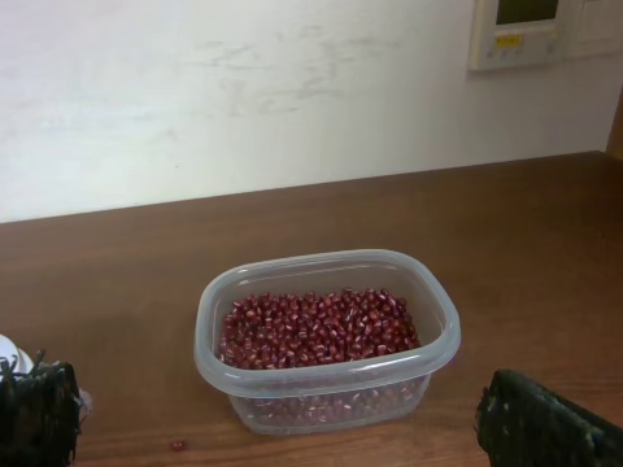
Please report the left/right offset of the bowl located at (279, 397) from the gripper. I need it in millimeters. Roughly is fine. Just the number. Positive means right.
-4
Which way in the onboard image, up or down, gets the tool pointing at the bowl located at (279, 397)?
down
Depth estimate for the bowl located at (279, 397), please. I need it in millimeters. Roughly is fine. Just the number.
224
